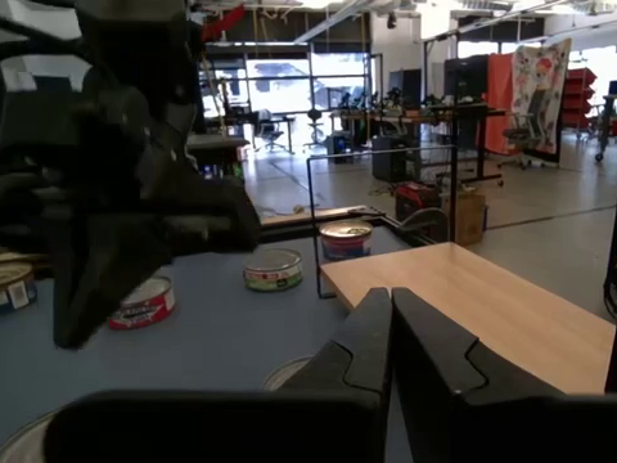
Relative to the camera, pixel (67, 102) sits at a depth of 25 cm.
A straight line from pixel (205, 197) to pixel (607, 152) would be 610 cm long.
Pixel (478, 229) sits 304 cm from the camera.
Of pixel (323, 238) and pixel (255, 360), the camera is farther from pixel (323, 238).
